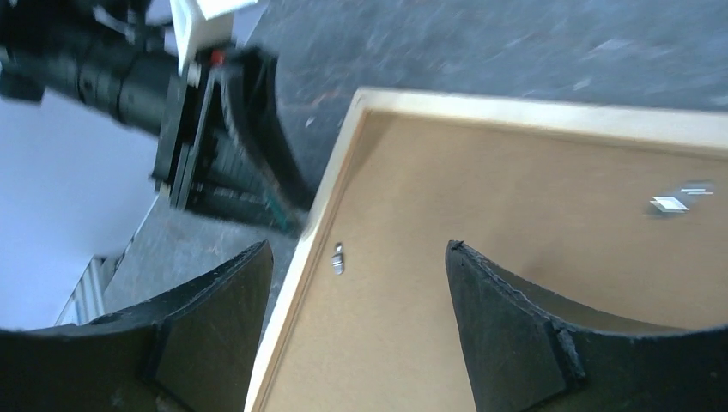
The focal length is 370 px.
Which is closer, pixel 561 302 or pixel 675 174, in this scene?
pixel 561 302

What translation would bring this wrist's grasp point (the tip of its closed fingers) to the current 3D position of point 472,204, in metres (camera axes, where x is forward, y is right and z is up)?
(0.071, 0.067, 0.018)

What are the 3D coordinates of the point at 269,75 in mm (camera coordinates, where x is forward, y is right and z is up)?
(254, -63, 91)

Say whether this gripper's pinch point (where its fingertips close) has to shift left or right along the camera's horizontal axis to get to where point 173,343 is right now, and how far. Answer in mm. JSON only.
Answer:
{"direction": "left", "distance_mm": 35}

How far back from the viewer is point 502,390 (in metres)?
0.09

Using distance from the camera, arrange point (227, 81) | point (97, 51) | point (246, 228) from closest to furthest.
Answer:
1. point (227, 81)
2. point (97, 51)
3. point (246, 228)

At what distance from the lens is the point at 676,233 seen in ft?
0.53

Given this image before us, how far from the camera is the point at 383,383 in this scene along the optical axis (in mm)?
226

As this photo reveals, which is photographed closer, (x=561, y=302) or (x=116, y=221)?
(x=561, y=302)

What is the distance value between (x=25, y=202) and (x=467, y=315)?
606mm

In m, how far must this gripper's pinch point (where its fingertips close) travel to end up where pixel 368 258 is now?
0.10

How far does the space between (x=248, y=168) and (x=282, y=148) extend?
46 mm

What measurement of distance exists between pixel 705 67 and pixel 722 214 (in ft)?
0.23

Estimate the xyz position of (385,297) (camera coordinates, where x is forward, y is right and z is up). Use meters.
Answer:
(0.238, 0.015, -0.058)

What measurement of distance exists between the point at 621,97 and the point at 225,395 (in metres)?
0.22

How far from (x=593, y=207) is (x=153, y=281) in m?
0.46

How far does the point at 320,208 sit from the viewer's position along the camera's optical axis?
0.900ft

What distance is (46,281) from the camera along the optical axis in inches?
22.14

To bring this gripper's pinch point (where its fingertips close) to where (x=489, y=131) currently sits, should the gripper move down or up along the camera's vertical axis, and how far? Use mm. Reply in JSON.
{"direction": "up", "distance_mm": 63}

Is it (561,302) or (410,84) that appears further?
(410,84)

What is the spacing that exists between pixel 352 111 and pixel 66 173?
0.45m

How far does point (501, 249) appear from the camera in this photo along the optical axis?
20.5 cm

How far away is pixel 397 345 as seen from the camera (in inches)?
8.91

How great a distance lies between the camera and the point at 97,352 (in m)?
0.05

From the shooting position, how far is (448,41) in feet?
0.86

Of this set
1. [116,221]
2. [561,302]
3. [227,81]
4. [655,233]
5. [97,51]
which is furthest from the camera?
[116,221]

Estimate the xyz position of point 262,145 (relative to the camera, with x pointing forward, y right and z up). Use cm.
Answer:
(27.1, -7.3, 4.5)
